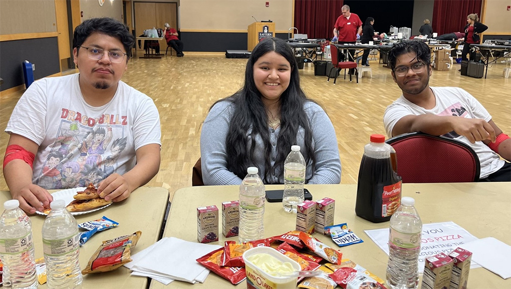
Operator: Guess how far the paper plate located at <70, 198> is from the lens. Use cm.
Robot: 176.7 cm
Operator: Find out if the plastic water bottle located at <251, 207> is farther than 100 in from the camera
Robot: no
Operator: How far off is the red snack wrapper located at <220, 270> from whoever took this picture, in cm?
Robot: 139.2 cm
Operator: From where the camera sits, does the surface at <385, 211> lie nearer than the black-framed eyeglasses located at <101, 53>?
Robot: yes
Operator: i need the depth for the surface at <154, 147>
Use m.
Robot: 2.081 m
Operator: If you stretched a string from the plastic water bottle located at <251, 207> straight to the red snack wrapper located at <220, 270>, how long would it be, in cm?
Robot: 19.1 cm
